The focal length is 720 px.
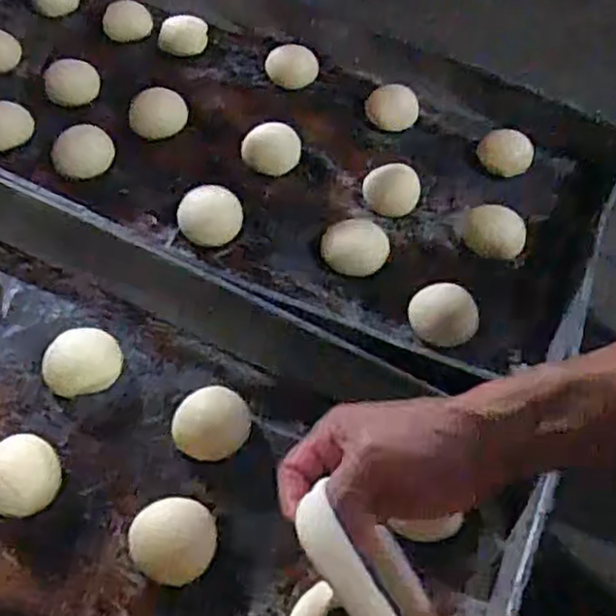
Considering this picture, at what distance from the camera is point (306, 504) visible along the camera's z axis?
39.3cm

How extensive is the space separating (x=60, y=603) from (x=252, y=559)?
5.16 inches

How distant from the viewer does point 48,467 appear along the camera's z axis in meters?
0.529

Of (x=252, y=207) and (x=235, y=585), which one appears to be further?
(x=252, y=207)

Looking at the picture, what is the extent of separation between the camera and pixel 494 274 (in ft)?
2.289

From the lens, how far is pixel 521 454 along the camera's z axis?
40.0 centimetres

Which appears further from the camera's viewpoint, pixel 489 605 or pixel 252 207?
pixel 252 207

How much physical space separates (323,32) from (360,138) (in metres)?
0.156

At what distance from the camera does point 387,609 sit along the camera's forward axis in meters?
0.364

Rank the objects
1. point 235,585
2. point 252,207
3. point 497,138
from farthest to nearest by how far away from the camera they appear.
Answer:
point 497,138 → point 252,207 → point 235,585

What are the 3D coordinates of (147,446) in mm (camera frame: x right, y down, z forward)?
(-123, 104, 561)

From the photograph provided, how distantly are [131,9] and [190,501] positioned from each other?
1.964ft

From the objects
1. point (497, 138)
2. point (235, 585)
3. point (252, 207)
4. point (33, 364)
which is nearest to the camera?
point (235, 585)

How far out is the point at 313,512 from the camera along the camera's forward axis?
38.9 centimetres

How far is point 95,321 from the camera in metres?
0.615

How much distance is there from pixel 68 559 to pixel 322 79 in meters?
0.556

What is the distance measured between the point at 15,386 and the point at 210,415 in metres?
0.163

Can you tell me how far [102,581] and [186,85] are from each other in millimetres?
520

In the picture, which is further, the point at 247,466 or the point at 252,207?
the point at 252,207

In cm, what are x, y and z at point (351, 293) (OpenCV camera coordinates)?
(3.9, -1.4, 66.2)

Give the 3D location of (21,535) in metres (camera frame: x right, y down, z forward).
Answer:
(-0.202, 0.159, 0.521)

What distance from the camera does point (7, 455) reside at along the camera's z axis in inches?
20.48

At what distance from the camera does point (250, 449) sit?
0.553 meters
